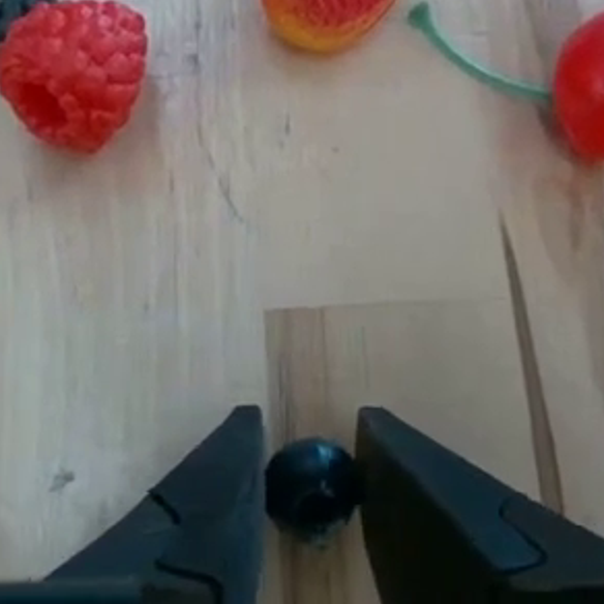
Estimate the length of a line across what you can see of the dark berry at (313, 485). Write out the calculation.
True size: about 1.5 cm
Edges: (313, 439), (313, 538)
Size in the image = 538 - 439 = 99 px
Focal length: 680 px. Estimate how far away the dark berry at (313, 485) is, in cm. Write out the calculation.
Depth = focal length * true size / size in the image = 680 * 1.5 / 99 = 10.3 cm
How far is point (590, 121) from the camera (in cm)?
11.4
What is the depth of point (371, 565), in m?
0.107
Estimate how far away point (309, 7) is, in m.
0.118
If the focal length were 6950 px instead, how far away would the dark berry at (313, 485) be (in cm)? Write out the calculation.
Depth = focal length * true size / size in the image = 6950 * 1.5 / 99 = 105.3 cm
